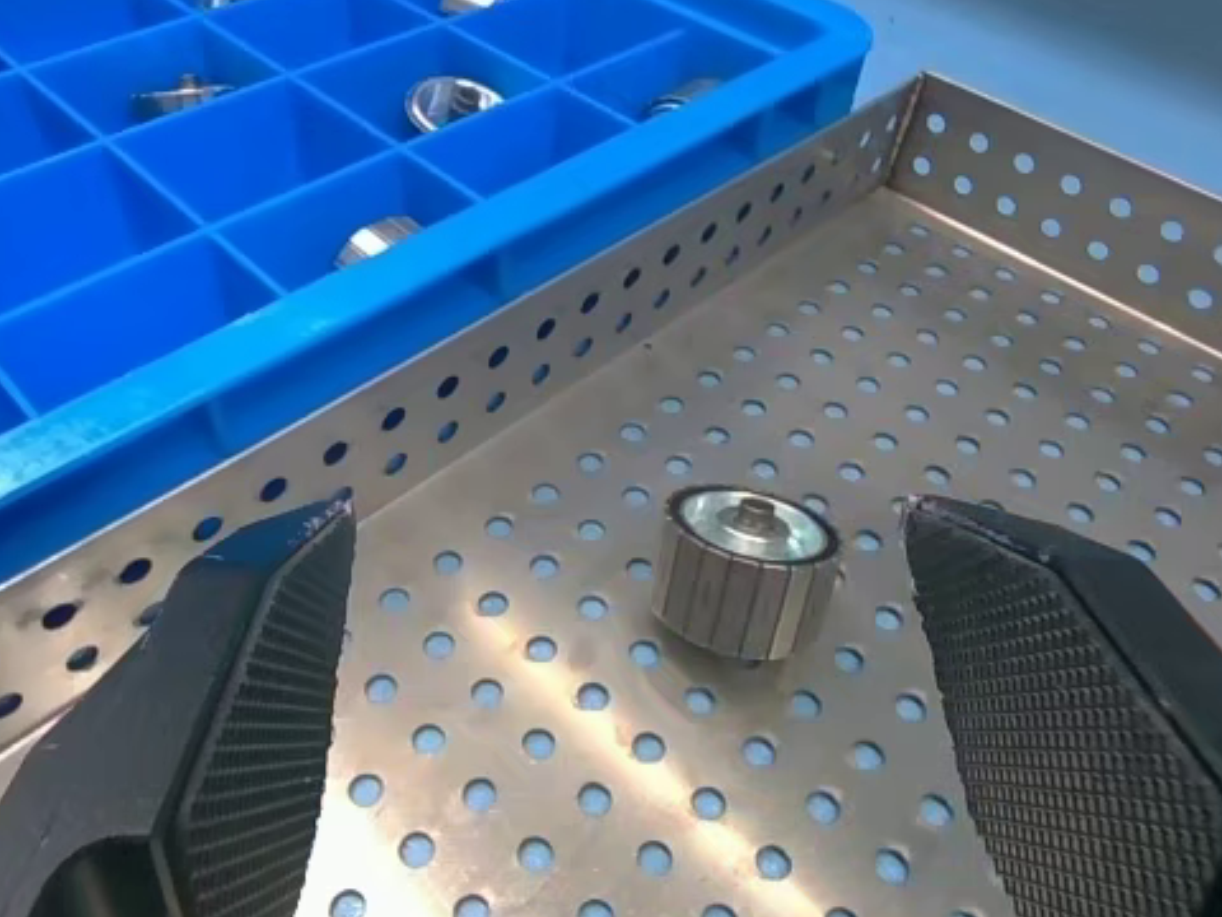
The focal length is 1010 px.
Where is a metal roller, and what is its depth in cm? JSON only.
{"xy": [747, 559], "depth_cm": 20.1}
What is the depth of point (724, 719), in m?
0.213
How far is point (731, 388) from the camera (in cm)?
28.5
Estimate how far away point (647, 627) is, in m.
0.228
